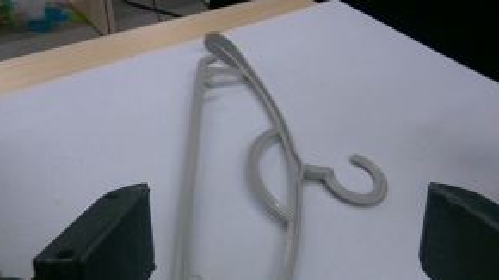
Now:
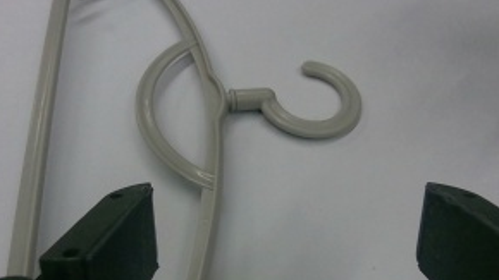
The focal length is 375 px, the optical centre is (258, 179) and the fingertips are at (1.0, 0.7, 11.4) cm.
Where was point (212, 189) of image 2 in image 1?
[293, 223]
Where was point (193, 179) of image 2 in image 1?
[282, 214]
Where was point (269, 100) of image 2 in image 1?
[329, 175]
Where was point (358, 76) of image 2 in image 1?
[386, 169]
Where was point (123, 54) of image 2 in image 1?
[234, 128]
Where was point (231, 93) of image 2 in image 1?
[306, 166]
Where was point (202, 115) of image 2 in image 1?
[285, 177]
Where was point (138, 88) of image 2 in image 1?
[247, 152]
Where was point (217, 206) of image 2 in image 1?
[296, 235]
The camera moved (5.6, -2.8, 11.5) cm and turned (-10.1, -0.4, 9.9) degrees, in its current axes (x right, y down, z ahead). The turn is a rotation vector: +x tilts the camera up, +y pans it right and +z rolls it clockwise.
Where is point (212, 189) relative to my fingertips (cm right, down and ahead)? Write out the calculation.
Same point in image 1: (293, 223)
Lens distortion: small
Corrected for the turn = (293, 223) rotated by (10.1, 0.4, -9.9) degrees = (297, 150)
Shift in x = 297 − 212 = 85 px
Pixels from centre = 297 − 258 = 39 px
Depth = (focal length × move right − pixels from centre × move ahead) / shift = (375 × 5.6 − 39 × 11.5) / 85 = (2100 − 448.5) / 85 = 1651.5 / 85 = 19.4 cm
Right of the camera = (x − centre x) × depth / focal length = (212 − 258) × 19.4 / 375 = -2.4 cm
Down from the camera = (y − centre y) × depth / focal length = (189 − 179) × 19.4 / 375 = 0.5 cm
From the fingertips = (right, down, depth) − fingertips = (-2.4, 0.5, 19.4) − (1.0, 0.7, 11.4) = (-3.4, -0.2, 8.0) cm
Is that point where the fingertips would close? no
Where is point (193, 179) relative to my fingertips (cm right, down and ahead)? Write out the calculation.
Same point in image 1: (282, 214)
Lens distortion: small
Corrected for the turn = (282, 214) rotated by (10.1, 0.4, -9.9) degrees = (285, 143)
Shift in x = 285 − 193 = 92 px
Pixels from centre = 285 − 258 = 27 px
Depth = (focal length × move right − pixels from centre × move ahead) / shift = (375 × 5.6 − 27 × 11.5) / 92 = (2100 − 310.5) / 92 = 1789.5 / 92 = 19.5 cm
Right of the camera = (x − centre x) × depth / focal length = (193 − 258) × 19.5 / 375 = -3.4 cm
Down from the camera = (y − centre y) × depth / focal length = (179 − 179) × 19.5 / 375 = 0.0 cm
From the fingertips = (right, down, depth) − fingertips = (-3.4, 0.0, 19.5) − (1.0, 0.7, 11.4) = (-4.4, -0.7, 8.1) cm
Is that point where the fingertips would close? no
